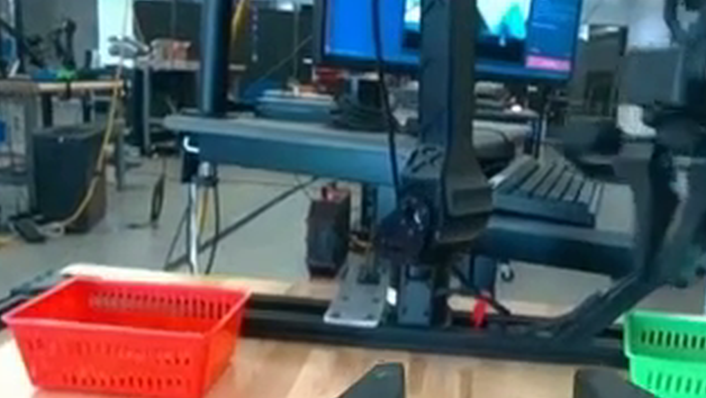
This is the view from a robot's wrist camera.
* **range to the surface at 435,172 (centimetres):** 61.5
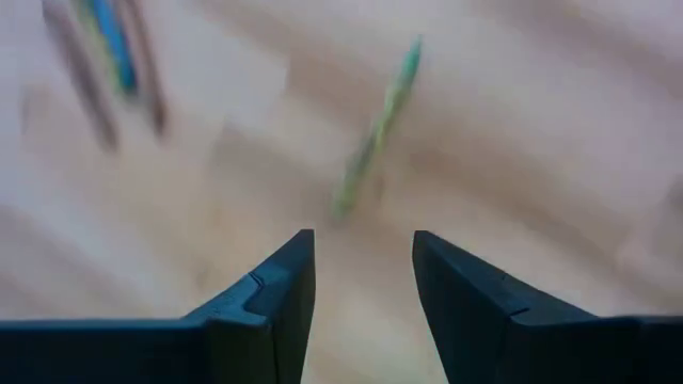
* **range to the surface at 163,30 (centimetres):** 19.4
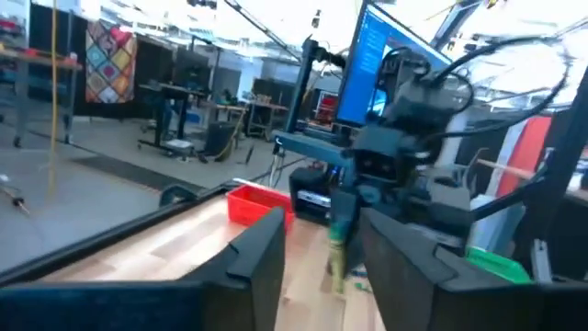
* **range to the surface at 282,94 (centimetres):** 532.3
